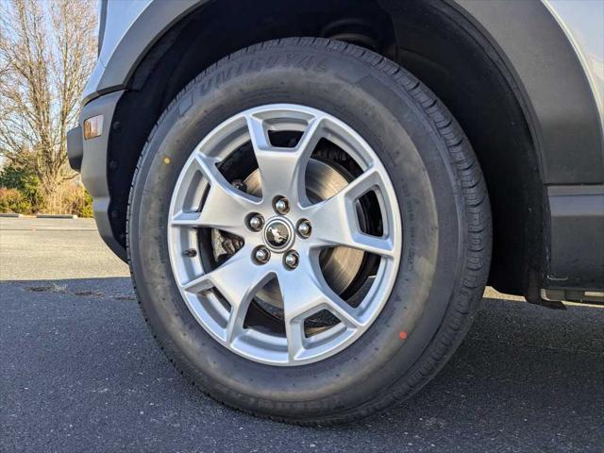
camera to the wheel rim lip distance pls
Answer in feet. Leave out the unit. 4.6
Compute the depth of the spot at (595, 189) in camera coordinates. Answer in feet. Leave out the unit. 4.0
What's the straight distance from the brake rotor seen at (335, 257) over to the black rubber tire seen at (425, 222), in feet? Leave out the unit. 0.9
What's the camera's distance to the silver alloy wheel seen at (325, 223), in feet? Leave out the unit. 4.4
Ranking the black rubber tire seen at (425, 222) and the brake rotor by distance from the camera, which comes out farther? brake rotor
the depth at the wheel seen at (309, 231), in feet? Leave out the unit. 4.5
From this vantage point, how far off is the spot at (327, 371), in feet? Leave out the unit. 4.3
